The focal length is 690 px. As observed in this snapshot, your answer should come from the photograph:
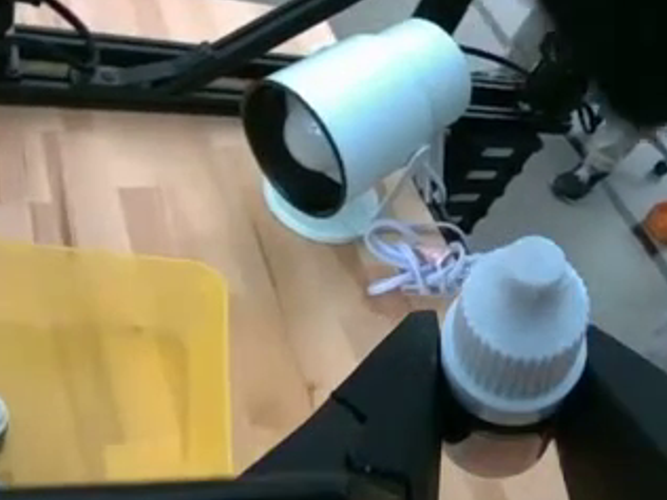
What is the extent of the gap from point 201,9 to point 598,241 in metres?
1.892

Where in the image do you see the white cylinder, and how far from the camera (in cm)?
(357, 119), 46.3 cm

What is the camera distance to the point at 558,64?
0.780m

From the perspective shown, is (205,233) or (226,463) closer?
(226,463)

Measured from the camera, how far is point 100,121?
57.0 centimetres

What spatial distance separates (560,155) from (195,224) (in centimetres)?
221.7

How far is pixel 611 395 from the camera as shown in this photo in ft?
0.253

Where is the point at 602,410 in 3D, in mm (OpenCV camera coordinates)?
(33, 20, 79)

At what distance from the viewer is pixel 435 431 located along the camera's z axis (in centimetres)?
9.0

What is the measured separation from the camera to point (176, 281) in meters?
0.441

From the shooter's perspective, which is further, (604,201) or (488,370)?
(604,201)

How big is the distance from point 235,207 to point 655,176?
255.4cm

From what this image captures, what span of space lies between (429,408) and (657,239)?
2609mm

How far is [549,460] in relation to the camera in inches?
20.25

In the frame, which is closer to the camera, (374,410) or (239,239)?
(374,410)

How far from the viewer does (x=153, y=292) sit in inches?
17.76

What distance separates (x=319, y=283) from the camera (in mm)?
547

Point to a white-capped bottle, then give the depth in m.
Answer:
(511, 340), 0.077 m

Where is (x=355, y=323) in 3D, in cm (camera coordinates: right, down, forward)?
(1.9, 5.7, 53.5)
